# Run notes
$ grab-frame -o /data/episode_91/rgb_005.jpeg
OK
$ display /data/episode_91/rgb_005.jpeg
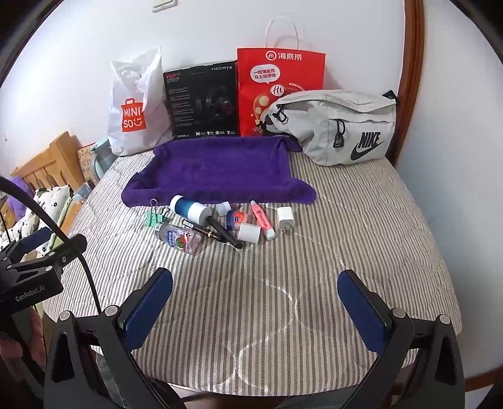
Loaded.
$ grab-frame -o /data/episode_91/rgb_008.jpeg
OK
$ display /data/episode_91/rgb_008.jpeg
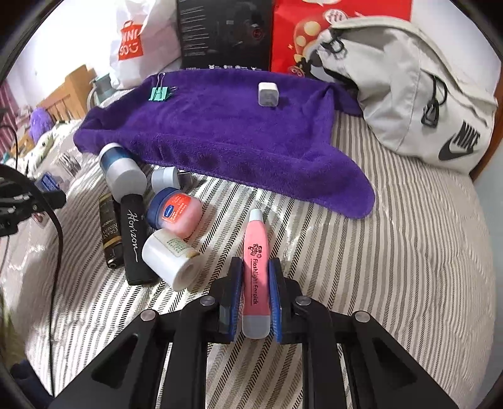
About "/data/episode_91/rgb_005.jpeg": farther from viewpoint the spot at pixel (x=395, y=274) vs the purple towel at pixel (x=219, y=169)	The purple towel at pixel (x=219, y=169).
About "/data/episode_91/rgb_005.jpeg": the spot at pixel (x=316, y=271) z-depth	0.269 m.
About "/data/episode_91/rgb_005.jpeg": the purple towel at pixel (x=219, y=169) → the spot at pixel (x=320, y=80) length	0.358 m.
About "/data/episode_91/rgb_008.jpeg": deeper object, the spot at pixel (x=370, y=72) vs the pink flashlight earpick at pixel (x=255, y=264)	The spot at pixel (x=370, y=72).
